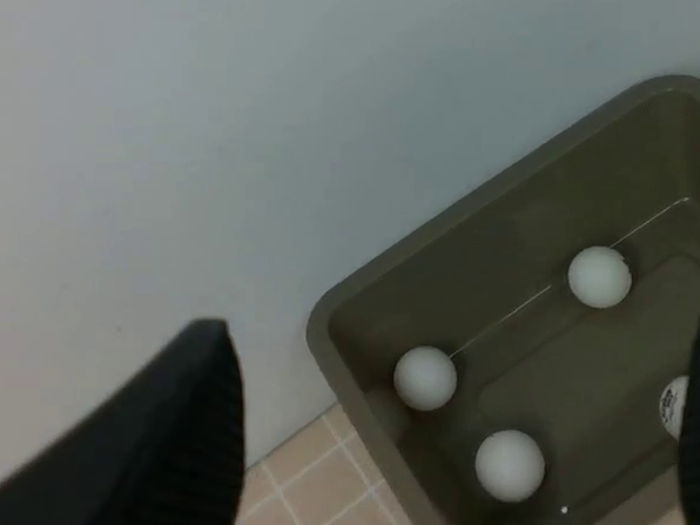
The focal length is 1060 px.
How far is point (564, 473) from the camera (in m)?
0.62
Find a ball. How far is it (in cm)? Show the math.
Pixel: (509, 457)
Edge pixels: (484, 440), (534, 490)
Size in pixels = √((534 − 484)² + (490 − 440)²) = 71 px
True size ≈ 3.8 cm
Depth = focal length × true size ÷ size in pixels = 1060 × 3.8 ÷ 71 = 56.7 cm
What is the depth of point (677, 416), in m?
0.61
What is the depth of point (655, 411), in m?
0.63
